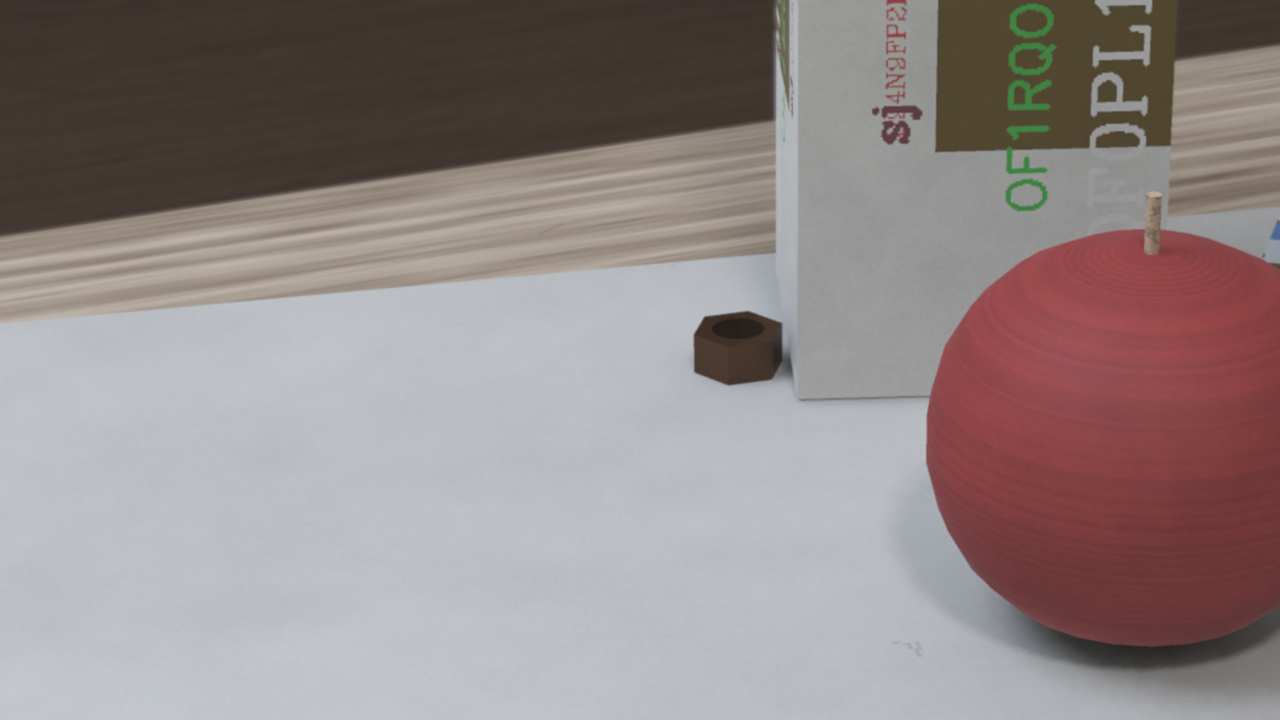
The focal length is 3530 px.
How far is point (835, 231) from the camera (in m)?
0.676
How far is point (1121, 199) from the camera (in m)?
0.675
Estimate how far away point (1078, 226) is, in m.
0.677
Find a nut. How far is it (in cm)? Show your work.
Location: (738, 348)
Edges: (694, 348), (781, 348)
Size in pixels = 781 - 694 = 87 px
Actual size ~ 1.7 cm
Distance = focal length * actual size / size in pixels = 3530 * 1.7 / 87 = 69.0 cm
